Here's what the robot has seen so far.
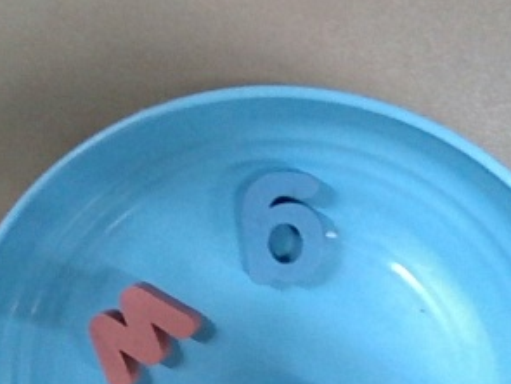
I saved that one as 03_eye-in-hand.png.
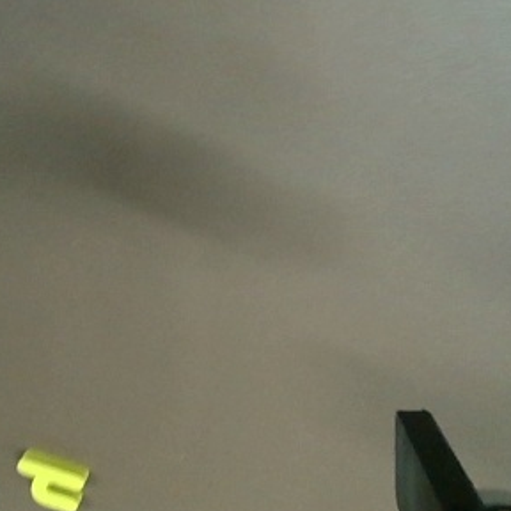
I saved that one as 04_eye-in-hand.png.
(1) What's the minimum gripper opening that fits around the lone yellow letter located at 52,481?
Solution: Approximately 3.4 centimeters.
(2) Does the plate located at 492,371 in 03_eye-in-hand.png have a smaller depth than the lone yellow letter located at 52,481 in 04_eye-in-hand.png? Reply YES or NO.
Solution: YES.
